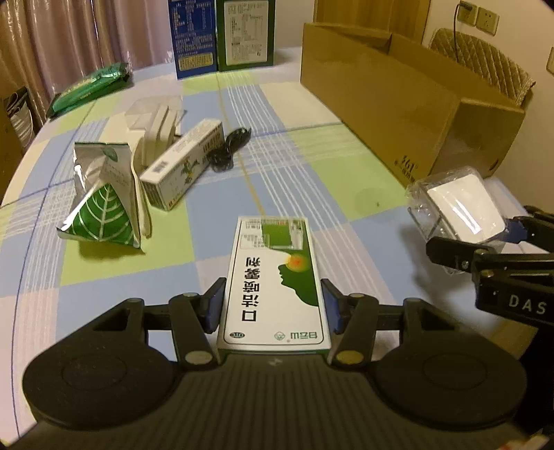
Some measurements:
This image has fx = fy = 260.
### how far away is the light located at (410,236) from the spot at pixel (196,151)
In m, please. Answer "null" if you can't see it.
null

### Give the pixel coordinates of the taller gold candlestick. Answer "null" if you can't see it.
null

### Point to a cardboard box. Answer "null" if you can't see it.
(398,100)

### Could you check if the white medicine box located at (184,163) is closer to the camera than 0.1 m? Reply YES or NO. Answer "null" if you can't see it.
NO.

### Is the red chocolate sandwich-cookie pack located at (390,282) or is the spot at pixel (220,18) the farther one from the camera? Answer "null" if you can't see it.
null

